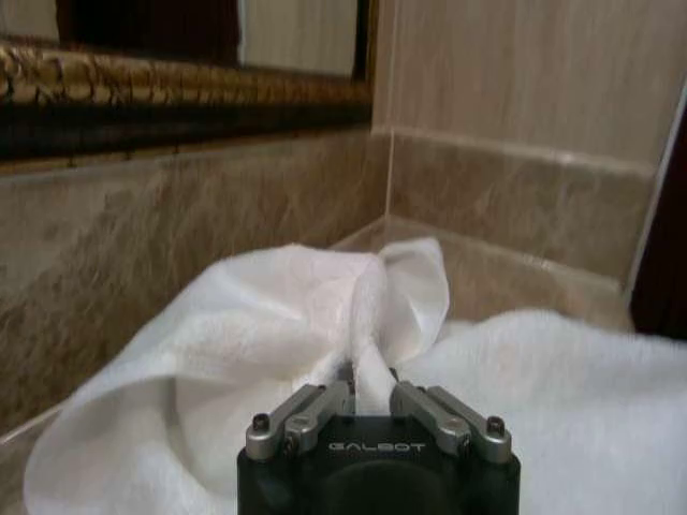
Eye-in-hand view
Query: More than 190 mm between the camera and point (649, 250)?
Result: yes
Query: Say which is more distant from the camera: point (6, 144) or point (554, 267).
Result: point (554, 267)
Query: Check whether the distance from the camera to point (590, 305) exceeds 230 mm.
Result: yes
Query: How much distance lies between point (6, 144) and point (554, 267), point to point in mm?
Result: 586 mm
